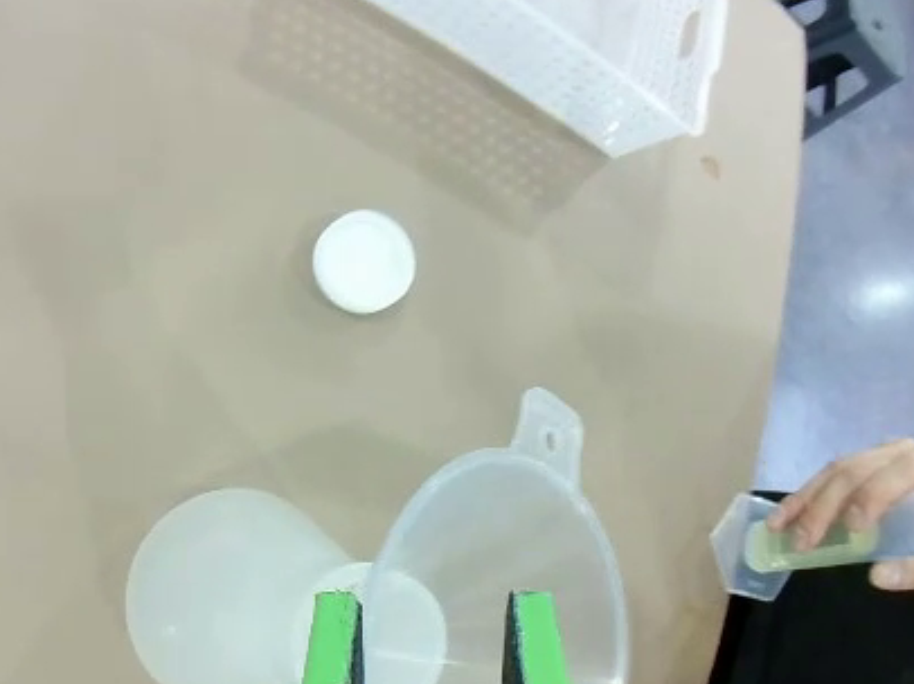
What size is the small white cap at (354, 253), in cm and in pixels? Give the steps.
Actual size ~ 5.3 cm
Edges: (328, 227), (400, 298)
Size in pixels = sqrt((400 - 328)**2 + (298 - 227)**2) = 101 px
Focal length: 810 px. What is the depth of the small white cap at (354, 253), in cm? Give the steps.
Depth = focal length * actual size / size in pixels = 810 * 5.3 / 101 = 42.5 cm
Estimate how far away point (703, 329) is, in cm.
53.9
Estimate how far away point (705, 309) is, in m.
0.54
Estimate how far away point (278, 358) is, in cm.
39.9
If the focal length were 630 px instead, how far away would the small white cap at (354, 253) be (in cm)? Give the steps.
Depth = focal length * actual size / size in pixels = 630 * 5.3 / 101 = 33.1 cm
